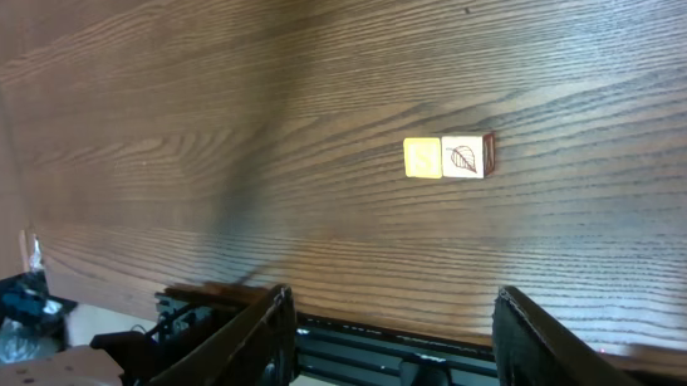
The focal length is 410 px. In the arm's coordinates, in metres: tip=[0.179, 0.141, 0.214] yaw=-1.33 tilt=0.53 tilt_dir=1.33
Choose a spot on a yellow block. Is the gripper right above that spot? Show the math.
Yellow block: at (422, 147)
Where the gripper would land: (540, 153)
Error right in the picture ≈ -0.079 m
Error up in the picture ≈ 0.002 m
Picture right, in the arm's axes = (cos(yaw), sin(yaw)) = (cos(-1.33), sin(-1.33)) = (0.238, -0.971)
Picture up, in the arm's axes = (-sin(yaw), cos(yaw)) = (0.971, 0.238)
Move = error right · picture right + error up · picture up = -0.079 · (0.238, -0.971) + 0.002 · (0.971, 0.238) = (-0.017, 0.077) m
New position = tip + move = (0.179, 0.141) + (-0.017, 0.077) = (0.162, 0.218) m
Length of the move = √((-0.017)² + 0.077²) = 0.079 m
Lined up (within 0.02 m)? 0.079 ≥ 0.02, so no
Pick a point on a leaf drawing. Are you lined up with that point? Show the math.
Leaf drawing: at (464, 159)
Where the gripper would land: (540, 153)
Error right in the picture ≈ -0.046 m
Error up in the picture ≈ -0.004 m
Picture right, in the arm's axes = (cos(yaw), sin(yaw)) = (cos(-1.33), sin(-1.33)) = (0.238, -0.971)
Picture up, in the arm's axes = (-sin(yaw), cos(yaw)) = (0.971, 0.238)
Move = error right · picture right + error up · picture up = -0.046 · (0.238, -0.971) + (-0.004) · (0.971, 0.238) = (-0.015, 0.044) m
New position = tip + move = (0.179, 0.141) + (-0.015, 0.044) = (0.164, 0.185) m
Length of the move = √((-0.015)² + 0.044²) = 0.046 m
Lined up (within 0.02 m)? 0.046 ≥ 0.02, so no
